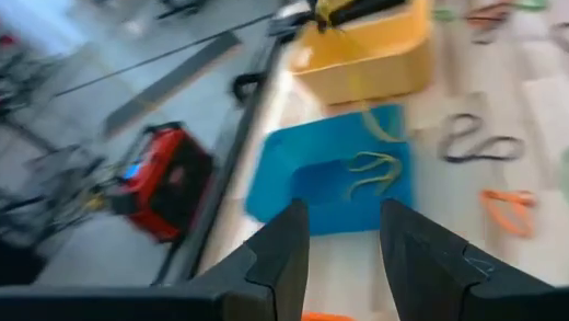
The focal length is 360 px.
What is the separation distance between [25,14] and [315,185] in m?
5.48

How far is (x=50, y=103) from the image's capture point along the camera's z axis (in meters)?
4.33

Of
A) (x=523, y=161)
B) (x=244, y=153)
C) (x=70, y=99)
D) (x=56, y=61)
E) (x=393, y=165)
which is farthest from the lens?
(x=56, y=61)

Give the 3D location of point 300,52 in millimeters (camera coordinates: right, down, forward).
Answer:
(26, -171, 555)

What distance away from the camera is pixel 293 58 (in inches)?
21.29

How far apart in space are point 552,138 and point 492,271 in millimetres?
366

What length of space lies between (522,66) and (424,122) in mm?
138

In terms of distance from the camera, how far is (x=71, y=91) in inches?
179.32

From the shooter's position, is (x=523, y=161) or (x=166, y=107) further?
(x=166, y=107)

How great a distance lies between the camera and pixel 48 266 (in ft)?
7.68

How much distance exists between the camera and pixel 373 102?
0.50 meters

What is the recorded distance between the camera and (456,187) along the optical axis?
0.36m

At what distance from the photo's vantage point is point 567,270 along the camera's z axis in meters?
0.27

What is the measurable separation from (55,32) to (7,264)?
371.3 centimetres

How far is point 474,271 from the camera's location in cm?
6.1

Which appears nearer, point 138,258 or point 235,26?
point 138,258

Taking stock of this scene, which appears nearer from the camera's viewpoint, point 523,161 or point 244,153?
point 523,161

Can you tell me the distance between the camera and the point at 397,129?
40.8 cm

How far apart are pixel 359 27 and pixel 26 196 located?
319.7 cm

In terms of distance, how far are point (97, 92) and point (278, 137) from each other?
4248 mm

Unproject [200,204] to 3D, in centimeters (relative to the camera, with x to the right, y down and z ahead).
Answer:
(-43.6, 22.9, 191.5)

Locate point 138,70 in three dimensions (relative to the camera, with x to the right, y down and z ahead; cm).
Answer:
(-156.9, -97.3, 392.9)

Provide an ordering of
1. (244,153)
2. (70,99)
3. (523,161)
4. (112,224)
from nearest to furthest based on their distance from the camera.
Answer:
1. (523,161)
2. (244,153)
3. (112,224)
4. (70,99)
